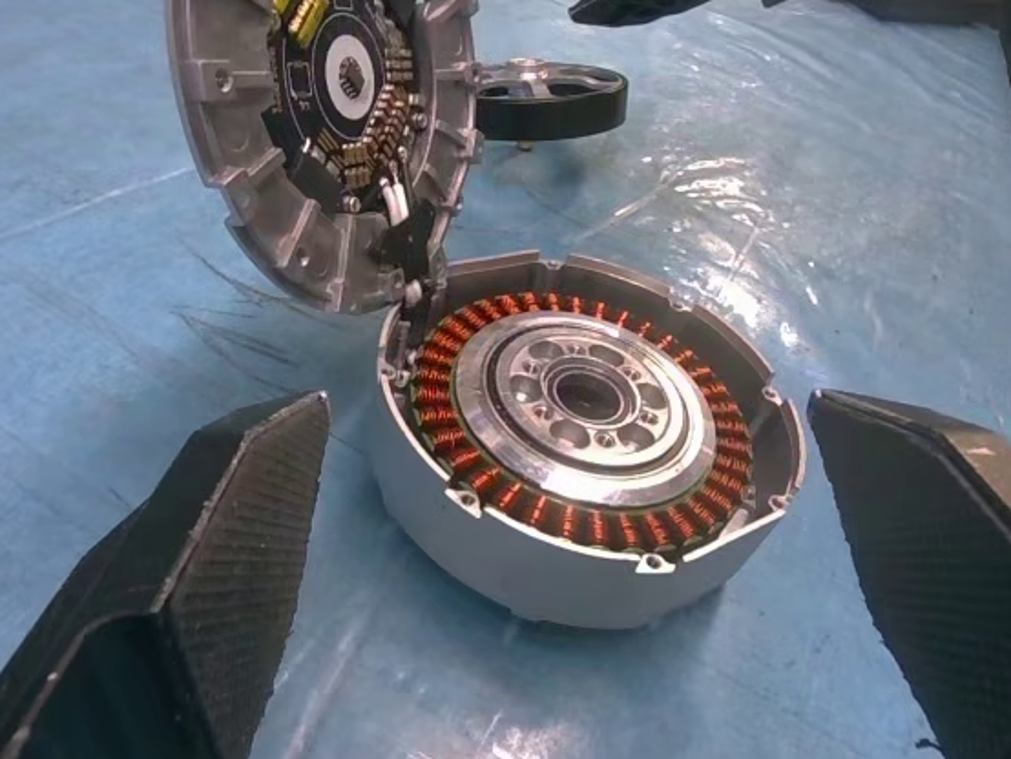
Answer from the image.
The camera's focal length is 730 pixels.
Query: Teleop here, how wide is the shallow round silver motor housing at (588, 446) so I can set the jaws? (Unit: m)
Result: about 0.083 m
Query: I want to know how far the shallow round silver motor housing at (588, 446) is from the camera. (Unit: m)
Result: about 0.140 m
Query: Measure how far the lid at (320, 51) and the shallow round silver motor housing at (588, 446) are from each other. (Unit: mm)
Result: about 87 mm
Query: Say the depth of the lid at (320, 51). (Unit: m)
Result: about 0.127 m
